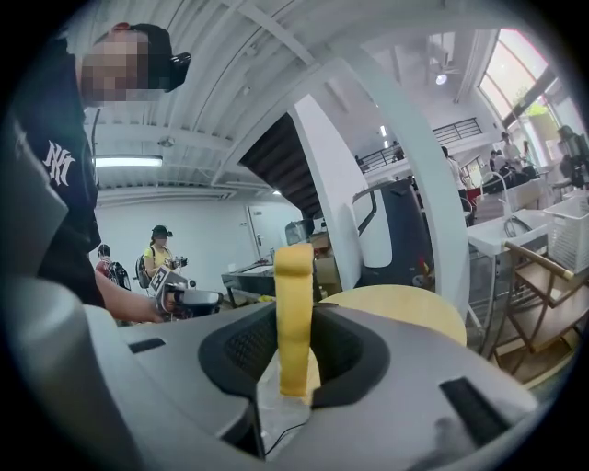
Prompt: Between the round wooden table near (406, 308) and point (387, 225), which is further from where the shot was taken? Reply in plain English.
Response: My answer is point (387, 225).

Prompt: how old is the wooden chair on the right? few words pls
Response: Can't tell from a photo

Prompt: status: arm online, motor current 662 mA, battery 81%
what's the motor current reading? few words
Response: 662 mA

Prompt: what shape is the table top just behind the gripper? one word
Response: Round

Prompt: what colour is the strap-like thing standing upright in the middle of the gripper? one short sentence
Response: It's yellow.

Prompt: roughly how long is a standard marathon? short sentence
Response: A marathon is about 42.2 km long.

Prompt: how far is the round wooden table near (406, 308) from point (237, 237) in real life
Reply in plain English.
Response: It's about 3.62 m.

